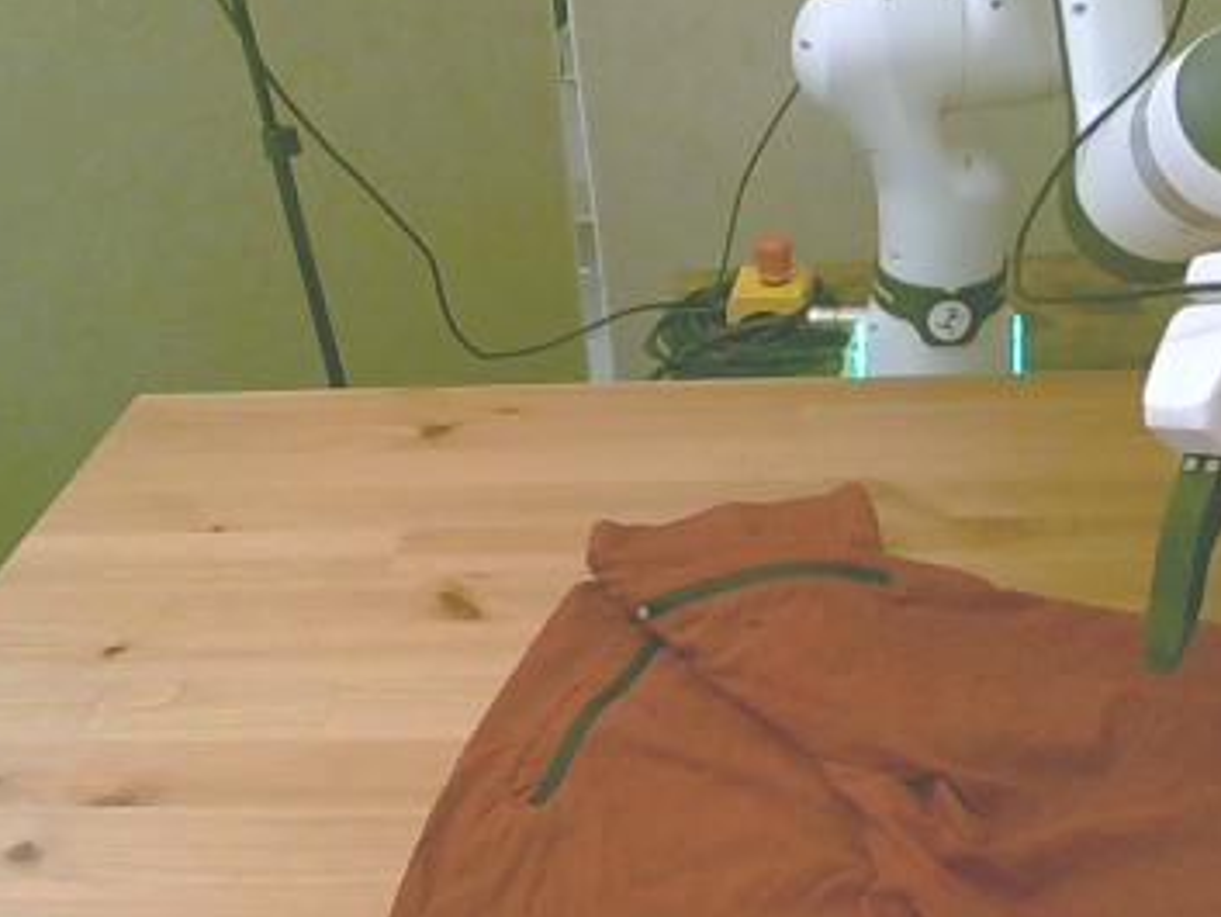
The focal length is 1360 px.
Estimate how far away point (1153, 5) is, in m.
0.79
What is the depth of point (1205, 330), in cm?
62.7
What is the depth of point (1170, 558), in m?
0.64
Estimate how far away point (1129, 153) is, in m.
0.71
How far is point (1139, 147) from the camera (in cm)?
69.7
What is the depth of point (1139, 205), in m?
0.72
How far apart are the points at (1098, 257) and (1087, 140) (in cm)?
6.7
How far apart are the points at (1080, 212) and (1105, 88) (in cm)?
7.6
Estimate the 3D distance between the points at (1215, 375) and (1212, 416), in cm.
1.9
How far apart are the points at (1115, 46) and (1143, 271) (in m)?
0.13
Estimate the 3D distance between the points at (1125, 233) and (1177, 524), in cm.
18.9
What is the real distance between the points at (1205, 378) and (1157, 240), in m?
0.15
